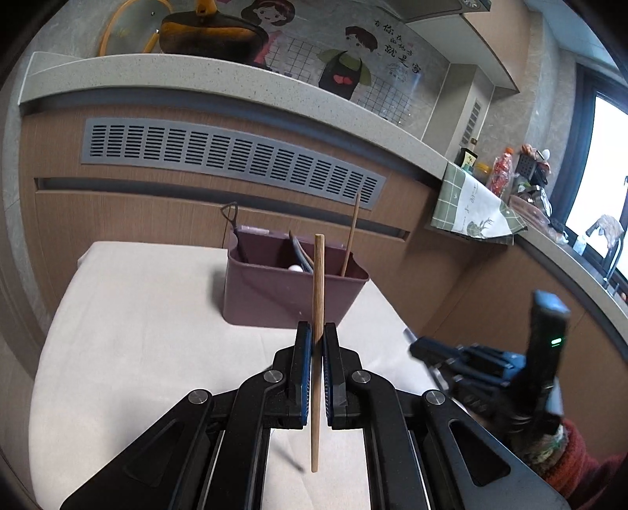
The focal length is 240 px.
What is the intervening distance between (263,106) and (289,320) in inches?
13.15

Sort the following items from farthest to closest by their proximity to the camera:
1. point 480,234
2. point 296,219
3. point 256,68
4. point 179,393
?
point 480,234 > point 296,219 > point 256,68 > point 179,393

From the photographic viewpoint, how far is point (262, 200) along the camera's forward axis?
42.2 cm

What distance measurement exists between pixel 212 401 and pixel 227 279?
8.79 inches

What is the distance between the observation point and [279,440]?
7.74 inches

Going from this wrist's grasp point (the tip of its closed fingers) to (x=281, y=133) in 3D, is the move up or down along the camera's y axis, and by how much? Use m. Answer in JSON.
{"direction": "up", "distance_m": 0.255}

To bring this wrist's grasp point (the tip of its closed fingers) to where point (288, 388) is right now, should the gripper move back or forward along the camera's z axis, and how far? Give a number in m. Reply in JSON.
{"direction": "back", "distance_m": 0.057}

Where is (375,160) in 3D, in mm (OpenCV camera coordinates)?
(120, -211, 442)

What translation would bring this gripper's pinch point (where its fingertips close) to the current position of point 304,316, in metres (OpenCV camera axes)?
(-0.014, 0.036, 0.199)

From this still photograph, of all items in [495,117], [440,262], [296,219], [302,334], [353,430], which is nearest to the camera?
[302,334]

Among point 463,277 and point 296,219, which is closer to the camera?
point 296,219

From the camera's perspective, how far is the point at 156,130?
273 mm

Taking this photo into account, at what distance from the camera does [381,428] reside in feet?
0.167

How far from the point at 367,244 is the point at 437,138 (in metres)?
0.853

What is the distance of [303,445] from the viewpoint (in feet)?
0.654

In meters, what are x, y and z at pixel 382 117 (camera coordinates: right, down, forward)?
(0.312, -0.684, 0.931)

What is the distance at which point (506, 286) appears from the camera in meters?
0.652

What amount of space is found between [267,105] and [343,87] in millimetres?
710

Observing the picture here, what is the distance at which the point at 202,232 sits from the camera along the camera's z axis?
40.7cm

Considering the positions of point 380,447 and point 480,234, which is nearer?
point 380,447

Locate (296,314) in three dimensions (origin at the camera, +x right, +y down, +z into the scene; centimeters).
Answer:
(-2.5, 6.6, 32.3)

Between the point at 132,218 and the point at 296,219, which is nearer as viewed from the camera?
the point at 132,218

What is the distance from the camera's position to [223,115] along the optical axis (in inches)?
12.02

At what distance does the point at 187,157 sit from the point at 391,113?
0.993 meters

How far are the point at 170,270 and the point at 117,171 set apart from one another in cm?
20.0

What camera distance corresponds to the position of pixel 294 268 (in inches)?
11.43

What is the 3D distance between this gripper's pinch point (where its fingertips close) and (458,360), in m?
0.149
